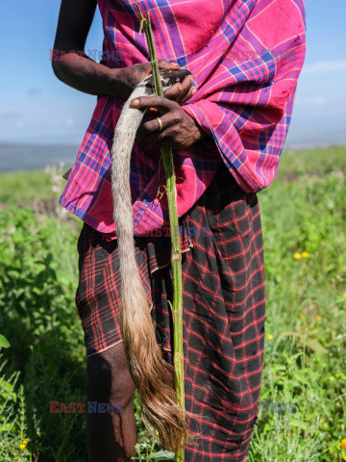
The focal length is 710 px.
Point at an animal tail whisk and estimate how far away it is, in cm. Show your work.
Pixel: (135, 295)
Edge pixels: (135, 89), (166, 448)
Size in the image = √((166 − 135)² + (448 − 89)²) = 360 px
Real size ≈ 76.0 cm
Distance = focal length × real size ÷ size in the image = 710 × 76.0 ÷ 360 = 149.9 cm
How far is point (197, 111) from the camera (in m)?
1.638
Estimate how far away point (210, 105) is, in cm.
166.6
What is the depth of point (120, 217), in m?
1.489
